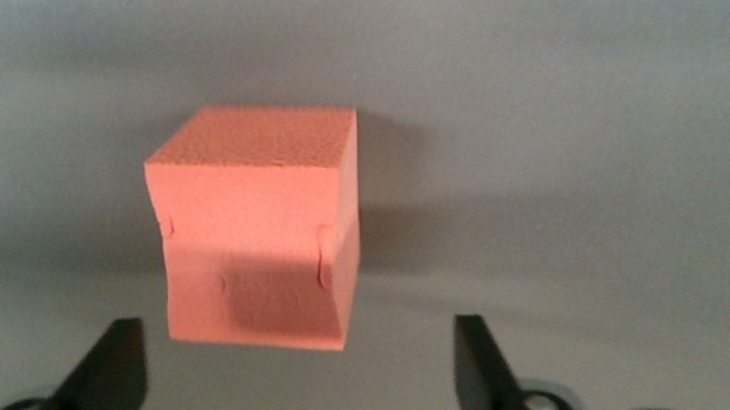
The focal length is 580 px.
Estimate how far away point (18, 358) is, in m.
0.261
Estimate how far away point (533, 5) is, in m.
0.199
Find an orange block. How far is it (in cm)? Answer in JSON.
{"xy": [253, 184], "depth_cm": 16.0}
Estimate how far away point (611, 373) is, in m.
0.232
